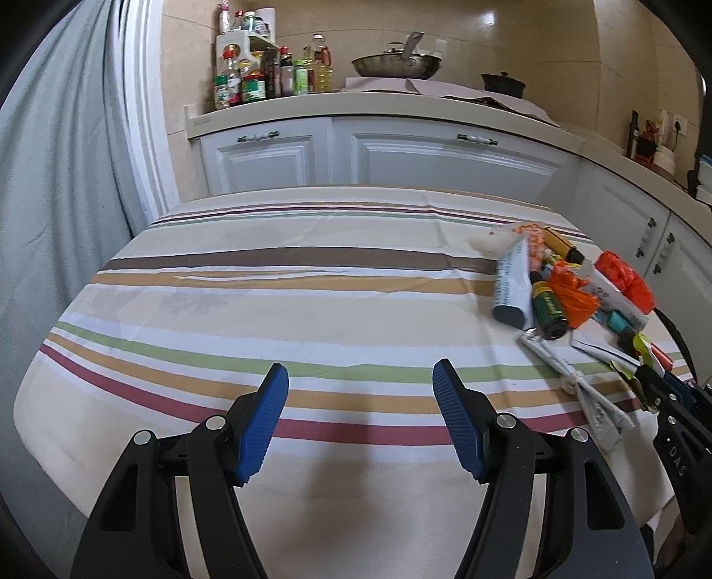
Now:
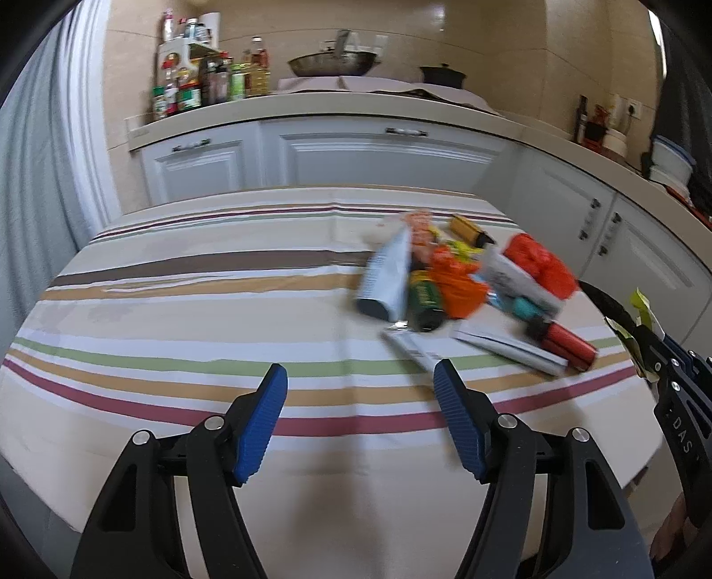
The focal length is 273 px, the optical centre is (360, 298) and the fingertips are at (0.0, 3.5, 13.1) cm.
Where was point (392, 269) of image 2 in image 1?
[519, 278]
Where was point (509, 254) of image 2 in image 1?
[603, 270]
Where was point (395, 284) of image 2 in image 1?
[526, 293]
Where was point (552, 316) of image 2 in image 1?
[638, 329]
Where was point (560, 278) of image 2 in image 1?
[643, 295]
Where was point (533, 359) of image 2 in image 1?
[630, 367]
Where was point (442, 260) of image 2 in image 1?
[564, 273]
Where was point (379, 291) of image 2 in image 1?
[514, 299]
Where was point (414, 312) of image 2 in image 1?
[542, 321]
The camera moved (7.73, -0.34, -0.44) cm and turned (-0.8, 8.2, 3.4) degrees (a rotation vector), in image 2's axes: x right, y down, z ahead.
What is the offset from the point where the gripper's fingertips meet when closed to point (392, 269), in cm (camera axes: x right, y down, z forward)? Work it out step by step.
Match in image 1: (519, 278)
Lens distortion: too large to triangulate
Depth by eye ≈ 22.7 cm
Right of the camera = (x - centre x) × depth / focal length = (392 - 360) × 22.7 / 273 = 2.7 cm
Down from the camera = (y - centre y) × depth / focal length = (269 - 298) × 22.7 / 273 = -2.4 cm
From the fingertips = (right, down, depth) - fingertips = (2.7, -2.4, 22.7) - (0.0, 3.5, 13.1) = (2.7, -5.9, 9.6) cm
If I closed now, would that point be between the fingertips? no
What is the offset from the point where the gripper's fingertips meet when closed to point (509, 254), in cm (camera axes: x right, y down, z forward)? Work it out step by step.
Match in image 1: (603, 270)
Lens distortion: too large to triangulate
Depth by eye ≈ 25.3 cm
Right of the camera ≈ 15.7 cm
Down from the camera ≈ -4.7 cm
From the fingertips = (right, down, depth) - fingertips = (15.7, -4.7, 25.3) - (0.0, 3.5, 13.1) = (15.7, -8.2, 12.2) cm
If I closed now, would that point be between the fingertips? no
